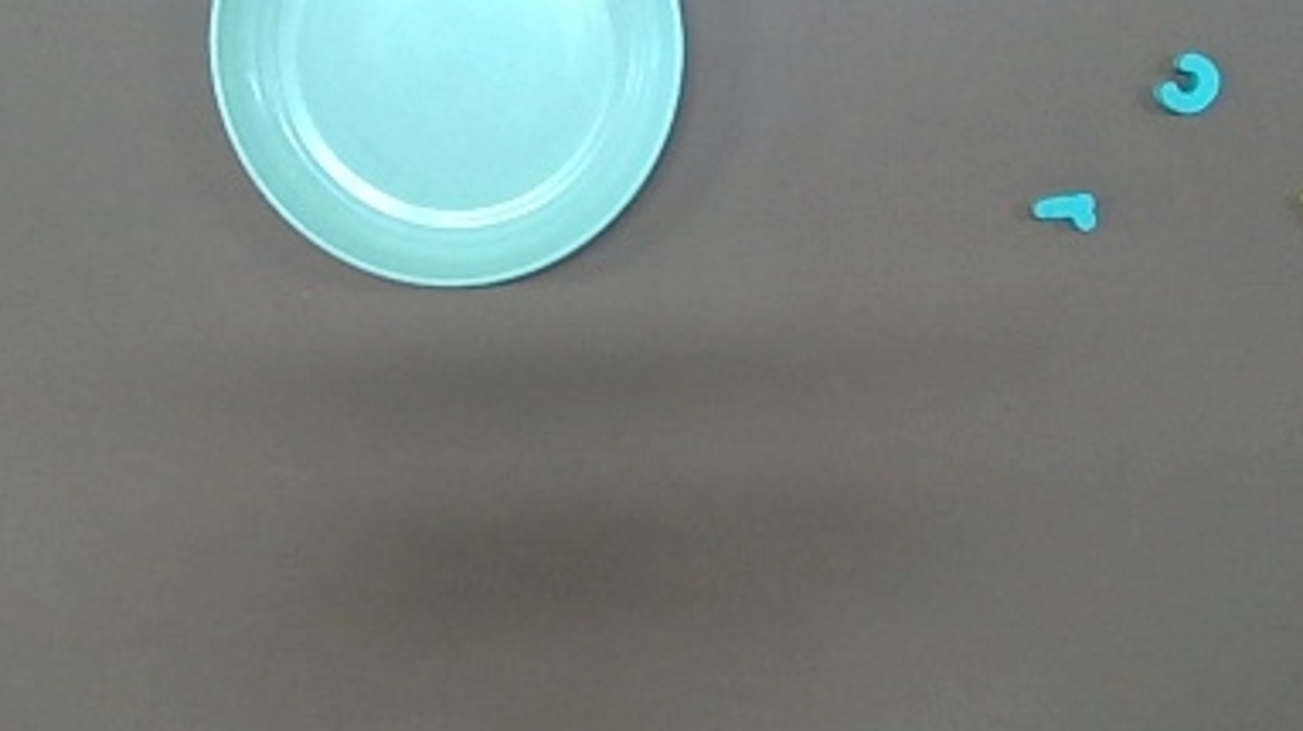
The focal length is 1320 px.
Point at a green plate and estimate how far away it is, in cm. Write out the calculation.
Position in the image: (450, 52)
Edge pixels: (212, 44), (682, 44)
Size in the image = 682 - 212 = 470 px
Physical size ~ 19.7 cm
Distance from the camera = focal length * physical size / size in the image = 1320 * 19.7 / 470 = 55.3 cm
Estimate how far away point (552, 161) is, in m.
0.57
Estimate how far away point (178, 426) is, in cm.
60.9
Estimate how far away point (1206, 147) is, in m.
0.56
